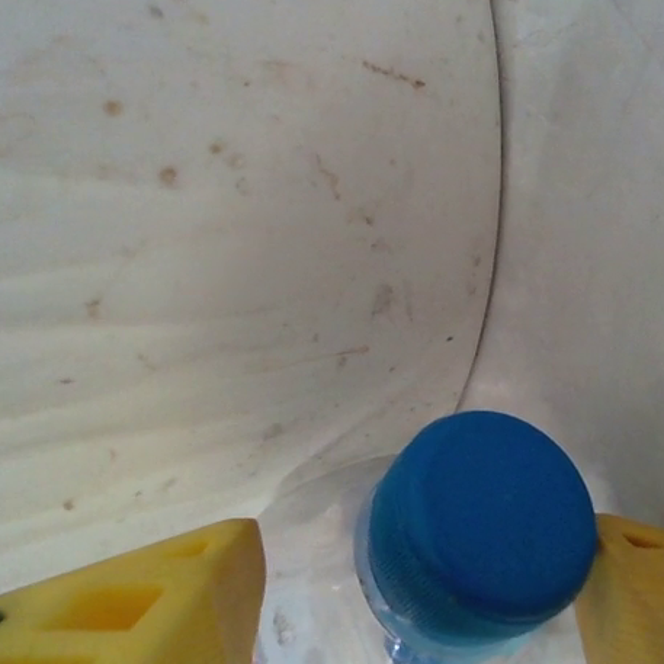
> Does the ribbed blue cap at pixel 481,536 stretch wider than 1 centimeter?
Yes.
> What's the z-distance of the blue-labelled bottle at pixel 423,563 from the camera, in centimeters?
6.9 centimeters.
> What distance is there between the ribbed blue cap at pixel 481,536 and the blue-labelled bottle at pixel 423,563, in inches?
0.3 inches.
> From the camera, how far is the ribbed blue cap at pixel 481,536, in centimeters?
7.1 centimeters.
